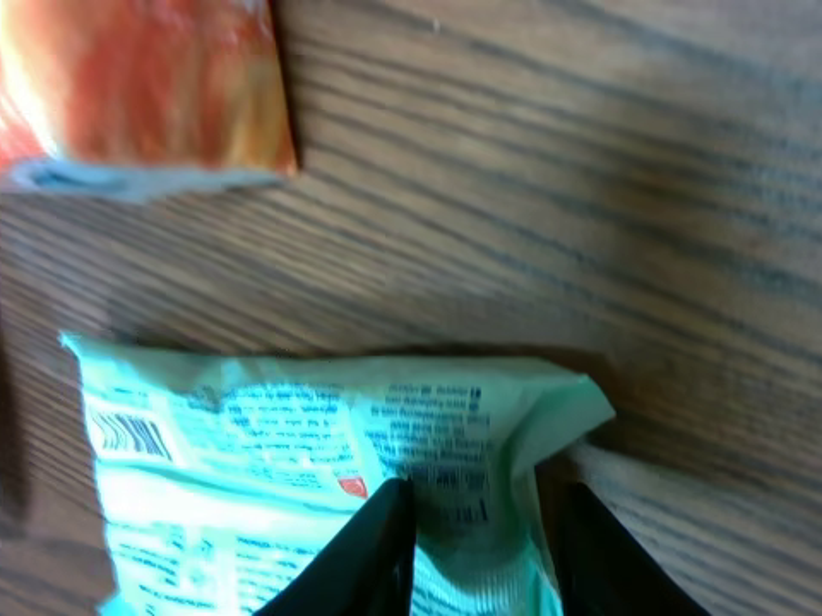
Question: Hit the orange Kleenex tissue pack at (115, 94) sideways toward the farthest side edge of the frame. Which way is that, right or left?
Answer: right

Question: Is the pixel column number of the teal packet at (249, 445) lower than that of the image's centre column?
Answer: yes

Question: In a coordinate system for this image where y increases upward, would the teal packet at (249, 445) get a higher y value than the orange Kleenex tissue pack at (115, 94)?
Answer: no

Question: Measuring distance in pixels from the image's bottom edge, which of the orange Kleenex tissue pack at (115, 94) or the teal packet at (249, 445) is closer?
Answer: the teal packet

